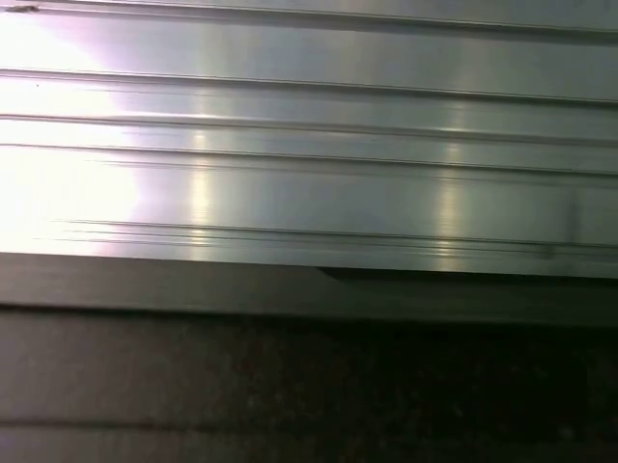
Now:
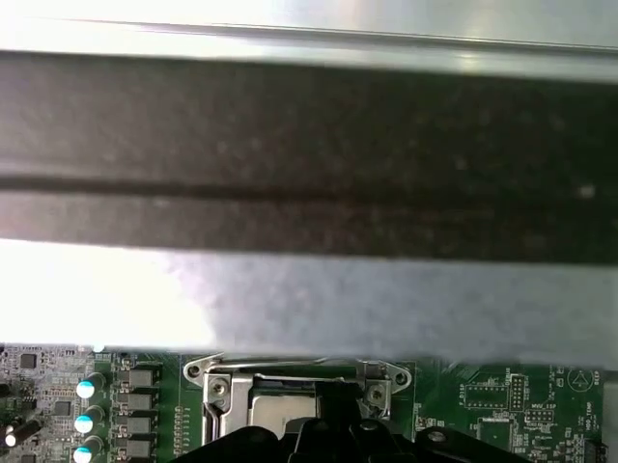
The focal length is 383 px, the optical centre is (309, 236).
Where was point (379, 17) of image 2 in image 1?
[376, 72]
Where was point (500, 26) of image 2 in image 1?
[493, 80]
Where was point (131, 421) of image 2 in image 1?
out of view
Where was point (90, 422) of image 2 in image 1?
out of view
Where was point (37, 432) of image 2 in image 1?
out of view
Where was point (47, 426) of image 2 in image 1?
out of view
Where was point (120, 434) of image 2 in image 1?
out of view
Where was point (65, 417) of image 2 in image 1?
out of view
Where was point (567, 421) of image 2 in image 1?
out of view
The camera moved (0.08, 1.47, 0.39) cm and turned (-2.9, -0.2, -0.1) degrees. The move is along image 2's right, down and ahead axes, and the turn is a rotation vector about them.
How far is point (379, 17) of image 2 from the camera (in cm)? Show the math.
Same point in image 1: (376, 72)
Lens distortion: small
With the camera's turn undone = (376, 72) rotated by (2.9, 0.2, 0.1) degrees = (379, 49)
Disparity in y = 49 - 17 = 32 px
Pixels from centre = 49 - 236 = -187 px
Depth = (focal length × move down - pixels from centre × move ahead) / disparity = (383 × 1.47 - (-187) × 0.39) / 32 = (563.01 - (-72.93)) / 32 = 635.94 / 32 = 19.9 cm
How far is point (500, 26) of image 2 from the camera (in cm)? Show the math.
Same point in image 1: (493, 80)
Lens distortion: small
With the camera's turn undone = (493, 80) rotated by (2.9, 0.2, 0.1) degrees = (499, 57)
Disparity in y = 57 - 26 = 31 px
Pixels from centre = 57 - 236 = -179 px
Depth = (focal length × move down - pixels from centre × move ahead) / disparity = (383 × 1.47 - (-179) × 0.39) / 31 = (563.01 - (-69.81)) / 31 = 632.82 / 31 = 20.4 cm
